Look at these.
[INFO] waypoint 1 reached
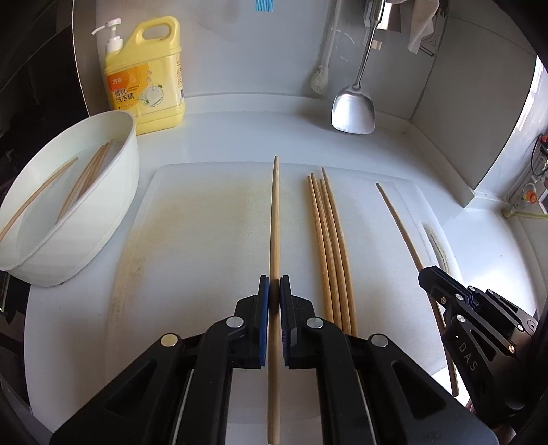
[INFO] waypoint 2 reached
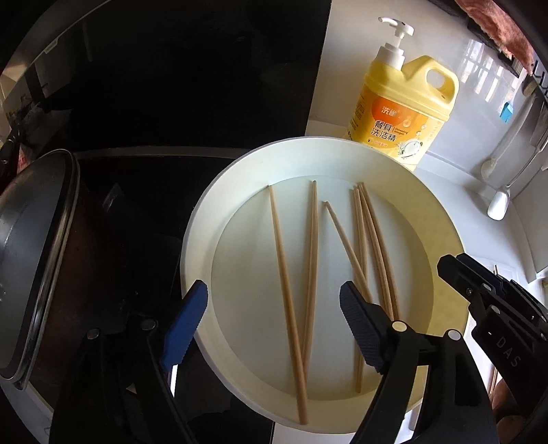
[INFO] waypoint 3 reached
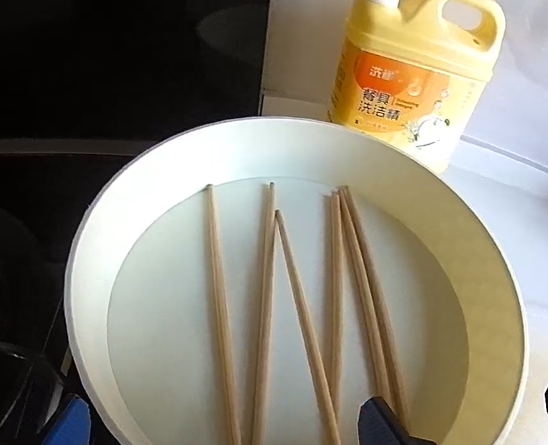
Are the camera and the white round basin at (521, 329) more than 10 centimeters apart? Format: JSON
{"estimate": true}

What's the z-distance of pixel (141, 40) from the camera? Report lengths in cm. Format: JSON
{"estimate_cm": 30.5}

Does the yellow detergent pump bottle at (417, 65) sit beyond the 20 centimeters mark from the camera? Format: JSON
{"estimate": true}

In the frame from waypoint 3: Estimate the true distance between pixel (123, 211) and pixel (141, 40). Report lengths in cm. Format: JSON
{"estimate_cm": 16.3}

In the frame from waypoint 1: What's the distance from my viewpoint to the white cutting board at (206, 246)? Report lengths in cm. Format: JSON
{"estimate_cm": 18.3}

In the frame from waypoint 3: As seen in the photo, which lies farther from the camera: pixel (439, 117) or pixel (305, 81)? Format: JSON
{"estimate": "pixel (305, 81)"}

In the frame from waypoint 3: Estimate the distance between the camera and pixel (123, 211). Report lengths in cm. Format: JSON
{"estimate_cm": 25.6}

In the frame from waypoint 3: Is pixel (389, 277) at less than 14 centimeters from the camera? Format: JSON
{"estimate": false}

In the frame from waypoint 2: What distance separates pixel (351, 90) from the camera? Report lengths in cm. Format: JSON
{"estimate_cm": 27.0}

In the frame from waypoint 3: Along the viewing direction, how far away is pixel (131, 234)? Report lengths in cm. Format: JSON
{"estimate_cm": 27.0}

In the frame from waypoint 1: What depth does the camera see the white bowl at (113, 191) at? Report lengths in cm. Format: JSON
{"estimate_cm": 15.9}

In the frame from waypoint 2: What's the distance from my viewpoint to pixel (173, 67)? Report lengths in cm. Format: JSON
{"estimate_cm": 18.6}

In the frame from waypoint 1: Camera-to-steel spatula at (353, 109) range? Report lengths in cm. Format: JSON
{"estimate_cm": 32.8}

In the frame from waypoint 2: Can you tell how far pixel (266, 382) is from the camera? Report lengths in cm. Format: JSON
{"estimate_cm": 14.6}

